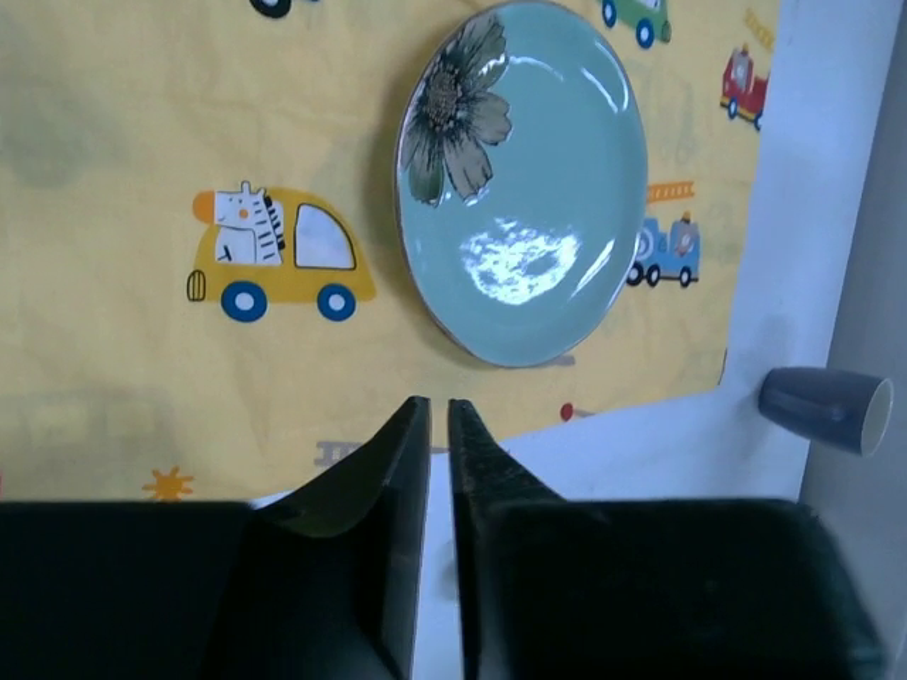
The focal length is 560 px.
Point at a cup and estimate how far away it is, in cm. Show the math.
Location: (832, 407)
Edges: (818, 440), (831, 369)
Size in pixels = √((831 − 818)² + (440 − 369)²) = 72 px
True size ≈ 7.3 cm
Depth = focal length × true size / size in pixels = 560 × 7.3 / 72 = 56.8 cm
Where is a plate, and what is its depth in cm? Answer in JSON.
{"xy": [520, 142], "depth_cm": 31.5}
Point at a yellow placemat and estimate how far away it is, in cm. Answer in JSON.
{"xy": [139, 106], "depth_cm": 20.5}
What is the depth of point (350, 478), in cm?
8.9
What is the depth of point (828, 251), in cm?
64.5
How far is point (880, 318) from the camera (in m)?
0.710
